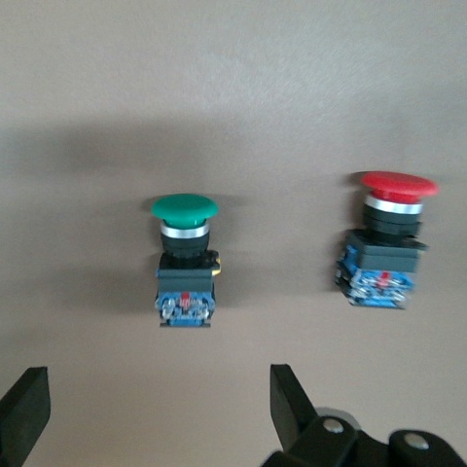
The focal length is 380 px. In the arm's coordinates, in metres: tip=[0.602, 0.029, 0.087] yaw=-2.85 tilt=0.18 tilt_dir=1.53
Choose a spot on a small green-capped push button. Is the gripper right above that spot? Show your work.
Small green-capped push button: pixel (184, 261)
Going straight down, the gripper lands at: (171, 304)
Error right in the image ~ 0.008 m
Error up in the image ~ 0.026 m
Image right, in the arm's axes = (cos(yaw), sin(yaw)) = (cos(-2.85), sin(-2.85)) = (-0.958, -0.287)
Image up, in the arm's axes = (-sin(yaw), cos(yaw)) = (0.287, -0.958)
Move = error right * image right + error up * image up = 0.008 * (-0.958, -0.287) + 0.026 * (0.287, -0.958) = (0.000, -0.027) m
Goal = tip + move = (0.602, 0.029) + (0.000, -0.027) = (0.602, 0.002) m
Distance to move = sqrt(0.000**2 + (-0.027)**2) = 0.027 m
Lined up (within 0.02 m)? 0.027 >= 0.02, so no
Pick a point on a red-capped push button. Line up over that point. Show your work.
Red-capped push button: pixel (386, 238)
Going straight down, the gripper lands at: (171, 304)
Error right in the image ~ 0.124 m
Error up in the image ~ 0.040 m
Image right, in the arm's axes = (cos(yaw), sin(yaw)) = (cos(-2.85), sin(-2.85)) = (-0.958, -0.287)
Image up, in the arm's axes = (-sin(yaw), cos(yaw)) = (0.287, -0.958)
Move = error right * image right + error up * image up = 0.124 * (-0.958, -0.287) + 0.040 * (0.287, -0.958) = (-0.107, -0.074) m
Goal = tip + move = (0.602, 0.029) + (-0.107, -0.074) = (0.495, -0.045) m
Distance to move = sqrt((-0.107)**2 + (-0.074)**2) = 0.130 m
Lined up already (within 0.02 m)? 0.130 >= 0.02, so no
